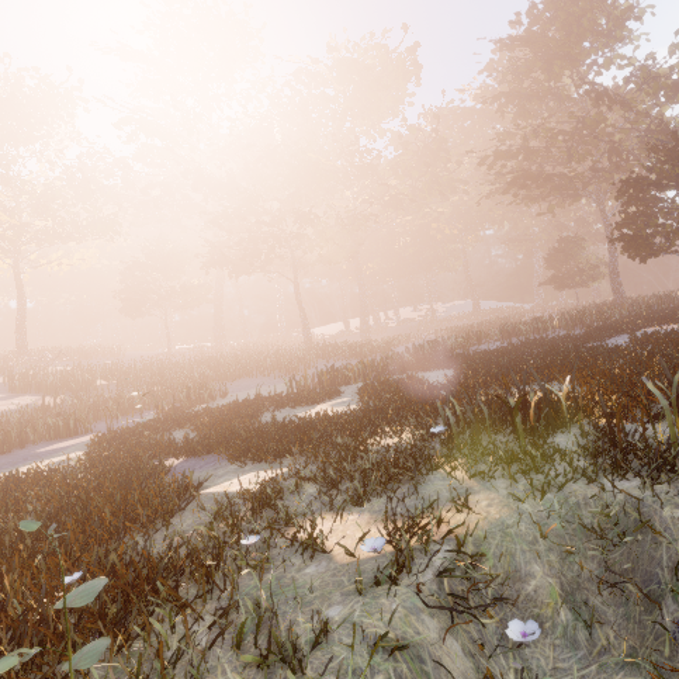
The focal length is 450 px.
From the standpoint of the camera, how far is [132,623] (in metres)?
4.82

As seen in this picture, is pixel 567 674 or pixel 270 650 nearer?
pixel 270 650

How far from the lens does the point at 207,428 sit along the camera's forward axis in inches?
593

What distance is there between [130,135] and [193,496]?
41563mm

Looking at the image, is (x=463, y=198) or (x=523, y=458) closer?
(x=523, y=458)

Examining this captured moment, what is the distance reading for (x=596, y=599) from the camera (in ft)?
15.7

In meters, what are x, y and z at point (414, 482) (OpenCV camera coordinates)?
(1.14, 2.11, 6.93)

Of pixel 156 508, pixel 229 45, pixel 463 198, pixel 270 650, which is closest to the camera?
pixel 270 650

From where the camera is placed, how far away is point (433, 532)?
506 cm

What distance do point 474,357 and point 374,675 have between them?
668 inches

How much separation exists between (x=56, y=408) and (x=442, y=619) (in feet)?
95.7

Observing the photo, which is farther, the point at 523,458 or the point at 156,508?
the point at 156,508

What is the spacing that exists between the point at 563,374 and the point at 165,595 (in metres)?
11.1

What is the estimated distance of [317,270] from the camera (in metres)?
69.5

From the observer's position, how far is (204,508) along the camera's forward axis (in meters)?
7.64

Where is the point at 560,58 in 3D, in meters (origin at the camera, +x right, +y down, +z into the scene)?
(17.31, -22.06, 32.22)

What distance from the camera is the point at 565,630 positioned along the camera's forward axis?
4613mm

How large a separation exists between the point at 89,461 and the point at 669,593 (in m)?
13.8

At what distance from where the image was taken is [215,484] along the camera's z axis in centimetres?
926

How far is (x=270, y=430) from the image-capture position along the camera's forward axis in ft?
38.8

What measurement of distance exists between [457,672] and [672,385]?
5058 millimetres

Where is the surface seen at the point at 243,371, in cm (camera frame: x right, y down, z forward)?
(-712, 225, 3503)

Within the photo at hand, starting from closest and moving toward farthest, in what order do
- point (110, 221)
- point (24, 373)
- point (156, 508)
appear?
point (156, 508), point (24, 373), point (110, 221)
